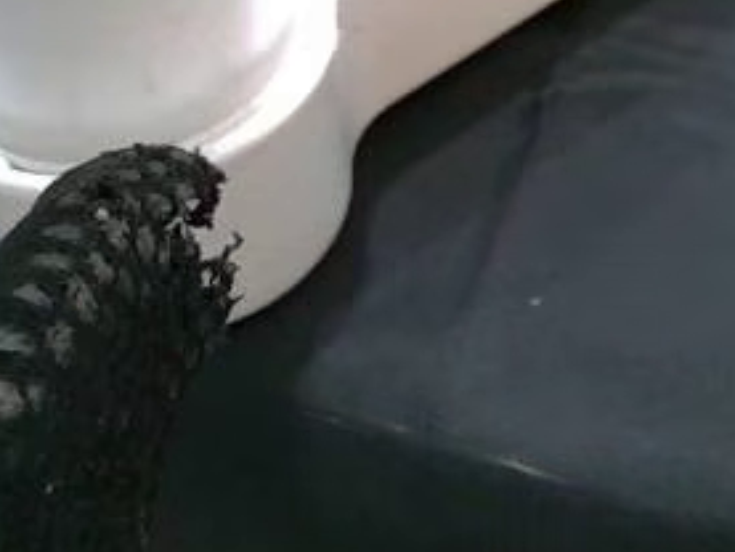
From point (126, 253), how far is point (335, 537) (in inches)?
3.38

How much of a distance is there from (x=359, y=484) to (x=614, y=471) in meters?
0.035

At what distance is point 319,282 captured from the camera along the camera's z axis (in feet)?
0.514

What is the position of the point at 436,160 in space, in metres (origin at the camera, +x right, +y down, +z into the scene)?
(0.011, -0.018, 0.167)

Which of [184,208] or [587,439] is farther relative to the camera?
[587,439]

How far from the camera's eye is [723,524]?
0.451 ft

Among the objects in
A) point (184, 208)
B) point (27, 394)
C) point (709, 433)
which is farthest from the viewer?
point (709, 433)

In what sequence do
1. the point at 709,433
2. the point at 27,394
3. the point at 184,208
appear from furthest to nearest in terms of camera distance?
the point at 709,433
the point at 184,208
the point at 27,394

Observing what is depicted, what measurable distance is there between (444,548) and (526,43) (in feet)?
0.269

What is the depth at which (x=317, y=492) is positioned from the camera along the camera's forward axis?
0.511 feet

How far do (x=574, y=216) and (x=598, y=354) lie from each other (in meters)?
0.023

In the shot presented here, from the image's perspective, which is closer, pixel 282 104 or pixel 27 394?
pixel 27 394

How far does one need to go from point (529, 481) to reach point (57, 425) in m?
0.085

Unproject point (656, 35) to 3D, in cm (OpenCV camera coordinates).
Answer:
(4.9, -4.1, 17.8)

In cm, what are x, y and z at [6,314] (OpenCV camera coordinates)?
(-2.4, 0.2, 7.4)

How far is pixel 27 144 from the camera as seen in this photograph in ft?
0.400

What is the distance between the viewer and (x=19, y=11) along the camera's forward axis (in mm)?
113

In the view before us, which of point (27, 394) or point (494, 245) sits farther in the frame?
point (494, 245)

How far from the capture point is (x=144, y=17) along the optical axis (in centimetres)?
11.4

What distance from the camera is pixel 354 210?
0.162m

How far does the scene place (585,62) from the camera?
0.175 metres

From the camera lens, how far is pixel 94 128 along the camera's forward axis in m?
0.120
